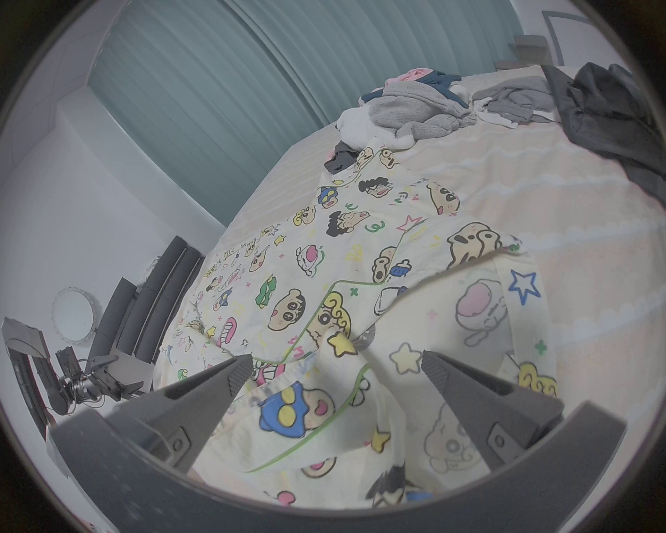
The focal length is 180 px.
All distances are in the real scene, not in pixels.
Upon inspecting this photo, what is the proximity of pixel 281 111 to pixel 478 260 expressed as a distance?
1.524 metres

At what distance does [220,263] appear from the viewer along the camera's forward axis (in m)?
0.429

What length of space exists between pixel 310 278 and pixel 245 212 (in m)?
0.560

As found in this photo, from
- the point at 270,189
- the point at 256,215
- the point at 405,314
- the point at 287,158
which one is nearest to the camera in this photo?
the point at 405,314

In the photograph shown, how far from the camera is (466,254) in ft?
0.338

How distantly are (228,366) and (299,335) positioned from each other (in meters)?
0.081

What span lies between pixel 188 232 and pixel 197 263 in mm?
359

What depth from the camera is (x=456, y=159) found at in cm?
19.9

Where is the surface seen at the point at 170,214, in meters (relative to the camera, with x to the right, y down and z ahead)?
(-1.681, -0.541, 1.431)

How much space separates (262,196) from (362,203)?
0.526 metres

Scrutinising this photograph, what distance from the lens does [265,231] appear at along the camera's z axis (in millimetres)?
348

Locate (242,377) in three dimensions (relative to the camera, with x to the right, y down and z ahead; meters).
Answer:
(-0.045, 0.056, 0.076)

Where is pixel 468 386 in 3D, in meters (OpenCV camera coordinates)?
(0.052, 0.046, 0.051)

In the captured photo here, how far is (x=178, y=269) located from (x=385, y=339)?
2.036 m

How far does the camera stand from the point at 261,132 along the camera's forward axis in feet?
3.812

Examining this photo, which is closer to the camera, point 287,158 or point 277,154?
point 287,158

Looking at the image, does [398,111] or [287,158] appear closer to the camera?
[398,111]

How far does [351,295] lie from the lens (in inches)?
6.07

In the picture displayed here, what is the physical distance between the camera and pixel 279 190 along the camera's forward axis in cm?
53.3

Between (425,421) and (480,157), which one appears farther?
(480,157)

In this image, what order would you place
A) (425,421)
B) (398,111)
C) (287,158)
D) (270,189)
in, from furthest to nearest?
(287,158), (270,189), (398,111), (425,421)

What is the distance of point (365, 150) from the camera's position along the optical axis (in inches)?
10.73

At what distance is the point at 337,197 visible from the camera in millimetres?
265
